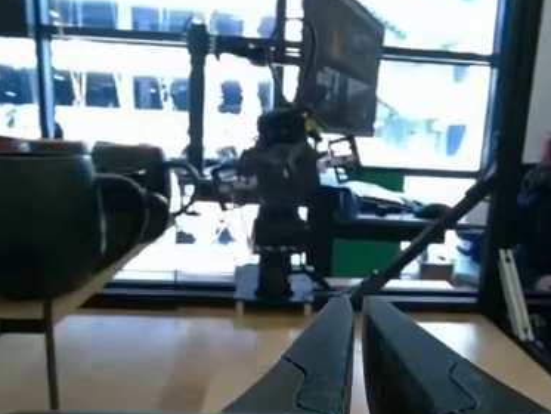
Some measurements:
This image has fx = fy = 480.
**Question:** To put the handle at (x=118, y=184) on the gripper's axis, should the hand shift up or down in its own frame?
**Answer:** Down.

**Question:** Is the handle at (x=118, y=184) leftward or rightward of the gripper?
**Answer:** Left.

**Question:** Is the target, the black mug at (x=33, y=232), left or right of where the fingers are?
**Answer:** Left.

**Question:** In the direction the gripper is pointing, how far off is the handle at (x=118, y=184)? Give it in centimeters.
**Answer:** 28.8 centimeters.

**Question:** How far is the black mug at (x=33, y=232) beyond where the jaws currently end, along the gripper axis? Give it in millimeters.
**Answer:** 221 millimeters.

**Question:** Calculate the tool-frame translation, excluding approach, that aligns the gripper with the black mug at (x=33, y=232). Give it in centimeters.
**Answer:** 20.7 centimeters left, then 6.1 centimeters down.

